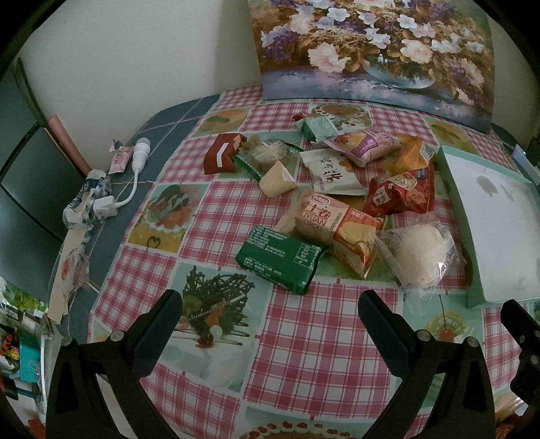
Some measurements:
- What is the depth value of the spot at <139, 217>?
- 29.1 centimeters
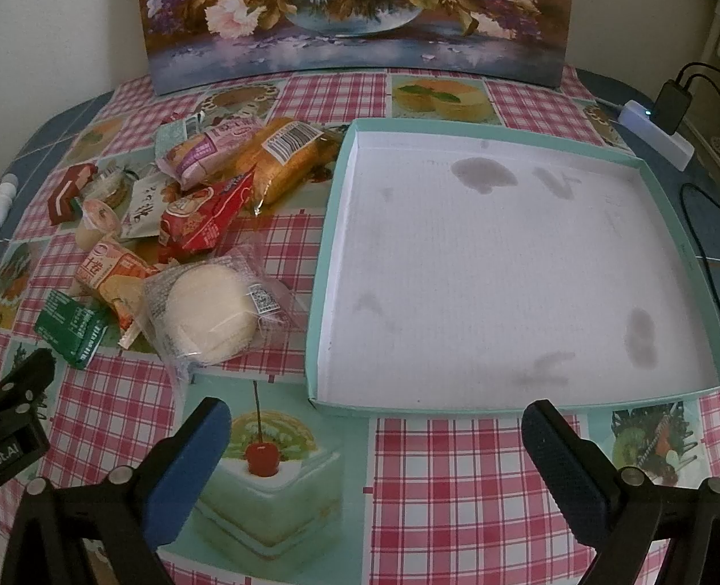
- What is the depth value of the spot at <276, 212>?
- 26.2 centimeters
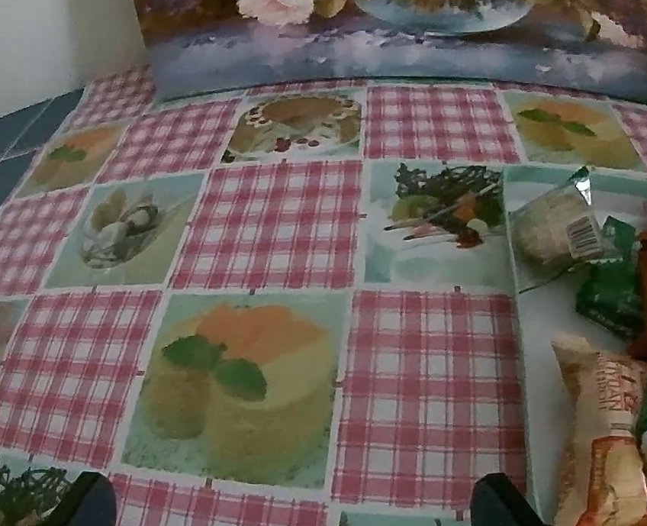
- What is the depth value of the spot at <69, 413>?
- 24.4 centimeters
